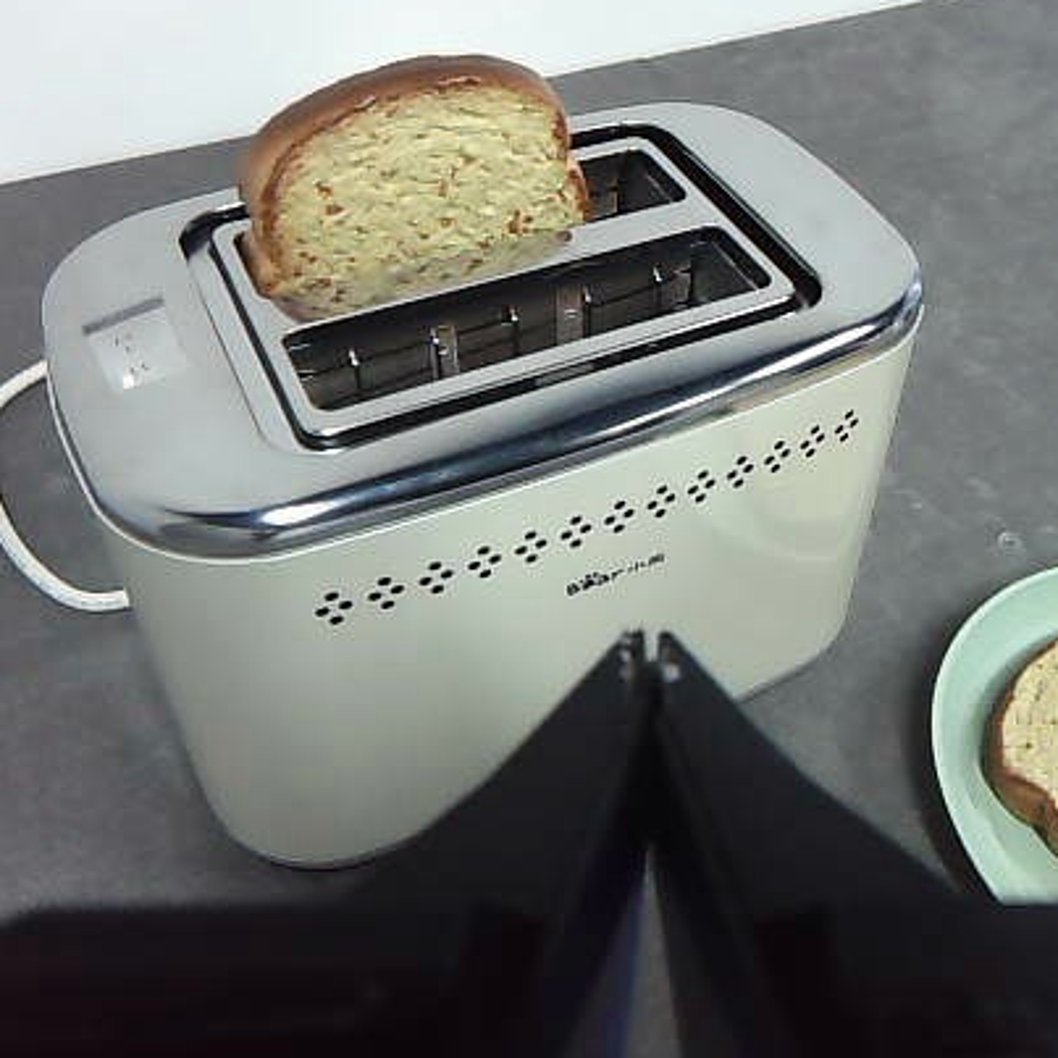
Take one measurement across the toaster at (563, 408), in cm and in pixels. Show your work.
Actual size ~ 24.2 cm
Edge pixels: (126, 585), (917, 266)
Size in pixels = sqrt((917 - 126)**2 + (585 - 266)**2) = 853 px
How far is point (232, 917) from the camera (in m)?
0.06
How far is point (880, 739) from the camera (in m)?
0.45
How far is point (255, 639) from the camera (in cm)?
31.0
